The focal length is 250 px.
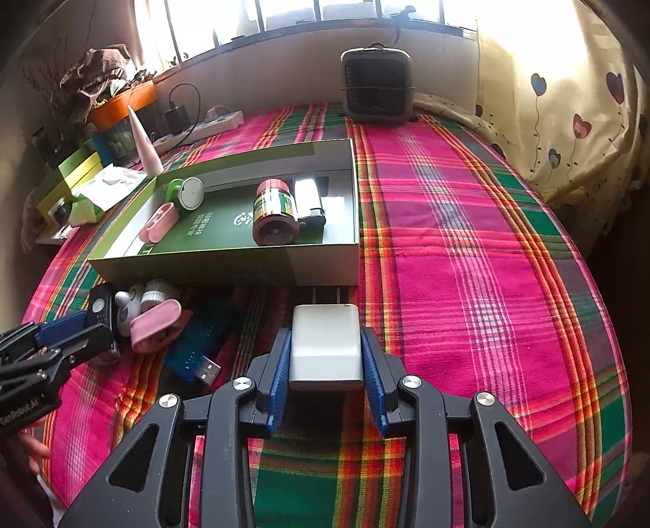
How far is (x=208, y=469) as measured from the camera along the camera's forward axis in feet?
0.136

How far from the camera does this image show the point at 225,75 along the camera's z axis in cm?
46.2

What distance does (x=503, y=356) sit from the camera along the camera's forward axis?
0.107 meters

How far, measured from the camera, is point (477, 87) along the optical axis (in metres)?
0.345

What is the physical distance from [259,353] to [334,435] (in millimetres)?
60

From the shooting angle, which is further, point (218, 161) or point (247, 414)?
point (218, 161)

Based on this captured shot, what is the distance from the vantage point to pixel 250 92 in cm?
49.5

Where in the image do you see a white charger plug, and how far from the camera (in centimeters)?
[325, 349], 10.9 centimeters

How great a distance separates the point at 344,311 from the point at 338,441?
6.4cm

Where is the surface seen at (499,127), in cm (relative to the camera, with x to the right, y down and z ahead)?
(36.7, -30.4, 35.9)

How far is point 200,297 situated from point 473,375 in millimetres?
176

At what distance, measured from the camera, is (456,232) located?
0.170 meters

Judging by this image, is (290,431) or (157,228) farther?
(157,228)

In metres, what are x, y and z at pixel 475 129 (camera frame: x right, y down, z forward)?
(0.270, -0.255, 0.331)

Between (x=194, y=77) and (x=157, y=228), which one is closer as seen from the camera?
(x=157, y=228)

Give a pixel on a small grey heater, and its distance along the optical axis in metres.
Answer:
(375, 85), 0.299 metres

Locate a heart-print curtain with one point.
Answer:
(569, 121)

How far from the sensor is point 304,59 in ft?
1.376

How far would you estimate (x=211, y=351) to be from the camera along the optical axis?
12.4cm

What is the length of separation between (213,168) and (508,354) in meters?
0.307
